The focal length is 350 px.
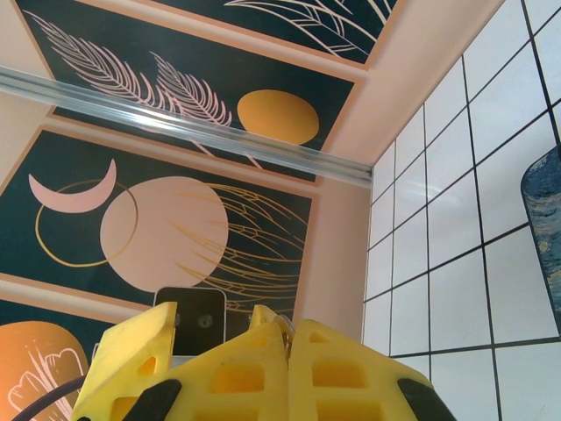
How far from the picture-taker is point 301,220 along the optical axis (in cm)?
77.1

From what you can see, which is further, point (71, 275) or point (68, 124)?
point (68, 124)

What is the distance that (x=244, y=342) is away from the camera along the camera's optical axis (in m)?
0.078

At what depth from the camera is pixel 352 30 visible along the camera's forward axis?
1.757 feet

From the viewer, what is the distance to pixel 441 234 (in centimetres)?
43.9

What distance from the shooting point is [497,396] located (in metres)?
0.295

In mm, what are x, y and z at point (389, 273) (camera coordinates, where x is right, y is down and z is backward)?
(176, 95, -555)

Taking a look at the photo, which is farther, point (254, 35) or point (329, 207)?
point (329, 207)

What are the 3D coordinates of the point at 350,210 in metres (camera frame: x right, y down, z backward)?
(0.161, -0.007, -0.799)

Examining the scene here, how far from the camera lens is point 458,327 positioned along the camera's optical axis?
0.364m

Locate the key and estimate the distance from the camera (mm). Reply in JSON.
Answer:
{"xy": [285, 330], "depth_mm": 85}

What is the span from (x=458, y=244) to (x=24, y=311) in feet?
2.277

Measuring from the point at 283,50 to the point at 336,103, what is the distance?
0.485ft

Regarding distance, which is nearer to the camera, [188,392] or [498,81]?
[188,392]

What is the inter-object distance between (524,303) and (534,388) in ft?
0.214

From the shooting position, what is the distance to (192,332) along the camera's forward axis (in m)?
0.202

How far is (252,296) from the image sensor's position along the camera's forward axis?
68.2 centimetres

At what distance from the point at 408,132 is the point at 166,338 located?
0.605 m
